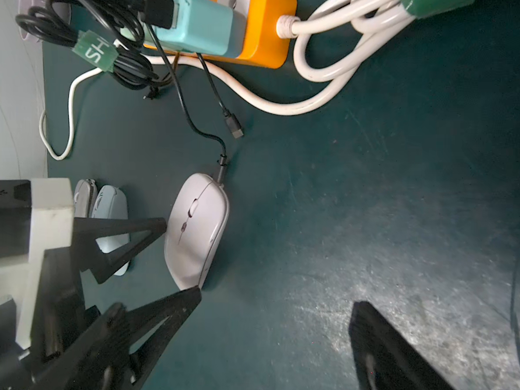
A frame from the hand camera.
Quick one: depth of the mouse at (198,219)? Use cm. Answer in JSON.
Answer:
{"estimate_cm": 25.5}
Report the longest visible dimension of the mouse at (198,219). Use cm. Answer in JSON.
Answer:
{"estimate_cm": 9.9}
